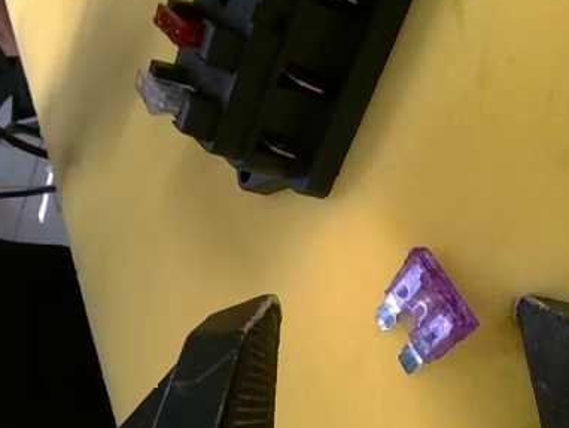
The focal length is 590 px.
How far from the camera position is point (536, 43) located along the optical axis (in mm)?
95

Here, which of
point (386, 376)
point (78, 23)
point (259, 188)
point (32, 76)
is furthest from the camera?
point (32, 76)

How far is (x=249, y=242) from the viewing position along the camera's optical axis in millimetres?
159

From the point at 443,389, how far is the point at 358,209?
4.3cm

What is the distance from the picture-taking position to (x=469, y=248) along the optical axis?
0.332ft

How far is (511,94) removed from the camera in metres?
0.098

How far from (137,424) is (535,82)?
79mm

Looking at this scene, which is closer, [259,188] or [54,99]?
[259,188]

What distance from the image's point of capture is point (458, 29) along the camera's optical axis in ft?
0.362

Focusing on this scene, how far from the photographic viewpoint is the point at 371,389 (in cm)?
11.3

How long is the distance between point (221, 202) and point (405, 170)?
7.1cm

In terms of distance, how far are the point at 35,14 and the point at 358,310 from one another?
0.389 m

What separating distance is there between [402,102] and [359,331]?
4.8 centimetres

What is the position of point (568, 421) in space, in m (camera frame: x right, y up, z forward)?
(0.041, -0.030, 0.080)

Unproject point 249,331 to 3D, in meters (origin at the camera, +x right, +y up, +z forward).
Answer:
(-0.005, -0.018, 0.089)

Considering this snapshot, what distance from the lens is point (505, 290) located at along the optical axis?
0.308ft

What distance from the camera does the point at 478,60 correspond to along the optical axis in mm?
105

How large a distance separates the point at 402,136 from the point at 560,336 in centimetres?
5.3

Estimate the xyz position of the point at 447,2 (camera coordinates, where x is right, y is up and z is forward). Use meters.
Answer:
(0.032, 0.041, 0.114)

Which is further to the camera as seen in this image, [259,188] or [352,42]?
[259,188]

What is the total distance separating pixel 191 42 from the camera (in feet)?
0.411

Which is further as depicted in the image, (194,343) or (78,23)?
(78,23)

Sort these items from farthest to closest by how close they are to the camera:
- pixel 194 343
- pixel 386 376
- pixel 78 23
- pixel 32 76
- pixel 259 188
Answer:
pixel 32 76, pixel 78 23, pixel 259 188, pixel 386 376, pixel 194 343
